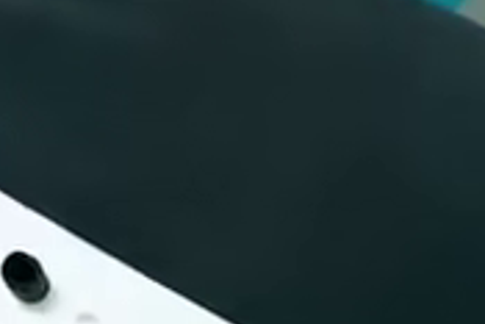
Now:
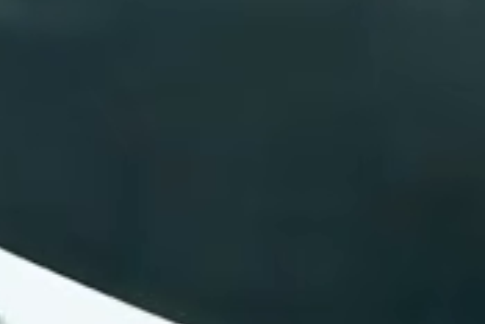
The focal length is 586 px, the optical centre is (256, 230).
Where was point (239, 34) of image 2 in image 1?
[291, 73]
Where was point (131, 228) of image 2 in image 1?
[180, 226]
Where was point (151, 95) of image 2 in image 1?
[208, 114]
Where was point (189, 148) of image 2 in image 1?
[238, 165]
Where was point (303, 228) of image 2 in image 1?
[330, 248]
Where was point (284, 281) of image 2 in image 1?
[309, 290]
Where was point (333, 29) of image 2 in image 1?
[374, 81]
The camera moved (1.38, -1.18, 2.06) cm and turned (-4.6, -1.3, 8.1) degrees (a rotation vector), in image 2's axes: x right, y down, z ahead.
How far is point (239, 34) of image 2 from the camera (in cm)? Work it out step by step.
Match in image 1: (291, 73)
Lens distortion: too large to triangulate
Estimated depth: about 18.6 cm
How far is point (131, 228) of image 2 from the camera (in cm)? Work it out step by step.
Match in image 1: (180, 226)
Lens distortion: small
Corrected for the turn = (180, 226) rotated by (4.6, 1.3, -8.1) degrees = (190, 189)
Disparity in x = 190 - 131 = 59 px
Pixels from centre = 190 - 256 = -66 px
Depth = (focal length * move right - pixels from centre * move ahead) / disparity = (586 * 1.38 - (-66) * 2.06) / 59 = (808.68 - (-135.96)) / 59 = 944.64 / 59 = 16.0 cm
